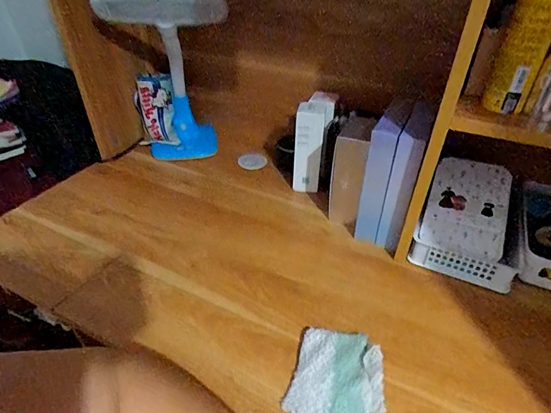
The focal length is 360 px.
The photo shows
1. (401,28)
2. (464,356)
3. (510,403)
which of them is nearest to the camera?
(510,403)

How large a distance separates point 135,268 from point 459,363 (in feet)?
1.527

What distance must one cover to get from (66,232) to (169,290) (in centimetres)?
23.2

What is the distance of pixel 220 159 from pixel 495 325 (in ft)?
2.063

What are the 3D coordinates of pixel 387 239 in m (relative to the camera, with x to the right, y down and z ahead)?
(0.178, 0.053, 0.580)

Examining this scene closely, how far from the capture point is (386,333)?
481 millimetres

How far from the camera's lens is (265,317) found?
1.628 ft

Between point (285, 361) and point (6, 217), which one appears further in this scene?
point (6, 217)

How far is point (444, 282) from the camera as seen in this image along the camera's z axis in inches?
21.87

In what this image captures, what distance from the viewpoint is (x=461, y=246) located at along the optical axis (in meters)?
0.535

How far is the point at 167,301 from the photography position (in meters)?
0.519

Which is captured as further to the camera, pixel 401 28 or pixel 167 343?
pixel 401 28

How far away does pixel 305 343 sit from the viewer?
45.7cm

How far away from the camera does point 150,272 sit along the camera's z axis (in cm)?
56.2

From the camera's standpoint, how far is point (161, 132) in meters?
0.814

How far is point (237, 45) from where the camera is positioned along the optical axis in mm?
676

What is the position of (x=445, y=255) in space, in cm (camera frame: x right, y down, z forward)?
(25.3, 7.3, 54.3)

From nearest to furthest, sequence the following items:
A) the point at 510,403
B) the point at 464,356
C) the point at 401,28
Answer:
the point at 510,403 → the point at 464,356 → the point at 401,28

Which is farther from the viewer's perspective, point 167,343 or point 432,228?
point 432,228

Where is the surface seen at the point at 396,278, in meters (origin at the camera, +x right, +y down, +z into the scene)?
(0.184, 0.109, 0.555)

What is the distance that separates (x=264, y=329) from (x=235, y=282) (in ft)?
0.293

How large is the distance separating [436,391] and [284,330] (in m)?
0.190

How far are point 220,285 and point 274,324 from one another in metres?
0.100
